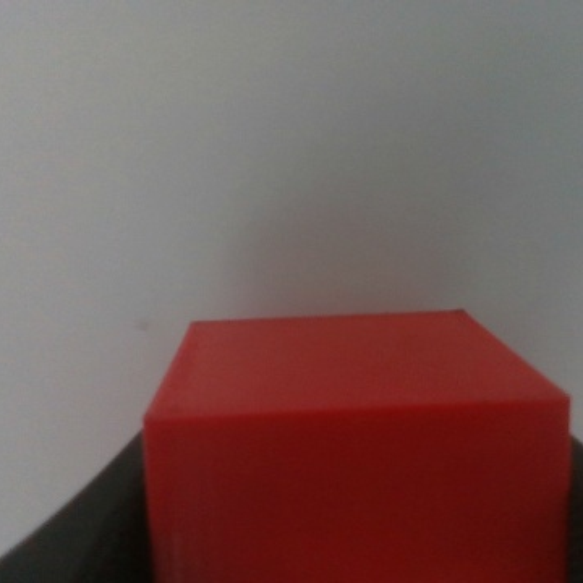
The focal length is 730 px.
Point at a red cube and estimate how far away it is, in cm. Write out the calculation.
Pixel: (357, 442)
Edge pixels: (144, 446), (569, 446)
Span in pixels = 569 − 144 = 425 px
True span ≈ 5.4 cm
Distance = focal length × true span / span in pixels = 730 × 5.4 / 425 = 9.3 cm
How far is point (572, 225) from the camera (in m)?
0.158
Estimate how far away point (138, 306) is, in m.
0.155
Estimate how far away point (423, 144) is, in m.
0.154
